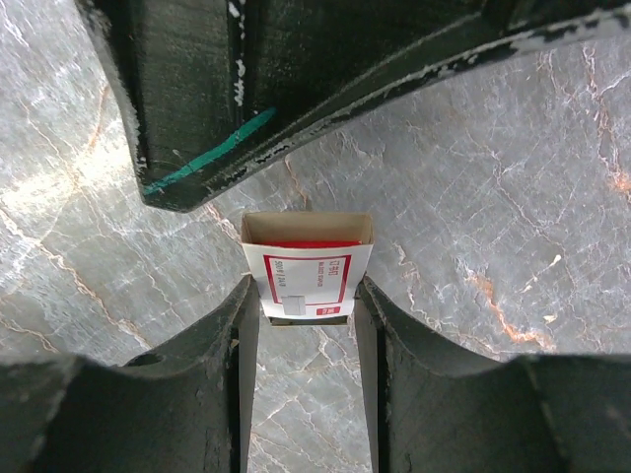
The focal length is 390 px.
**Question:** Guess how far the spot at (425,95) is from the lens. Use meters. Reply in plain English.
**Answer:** The scene depth at the spot at (425,95) is 0.174m.

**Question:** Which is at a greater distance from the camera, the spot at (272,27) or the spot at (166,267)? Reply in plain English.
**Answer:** Seen from the camera, of the spot at (272,27) and the spot at (166,267) the further one is the spot at (166,267).

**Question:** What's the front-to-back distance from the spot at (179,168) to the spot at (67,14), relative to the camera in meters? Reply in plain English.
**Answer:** The spot at (67,14) is more remote from the camera than the spot at (179,168) by 0.047m.

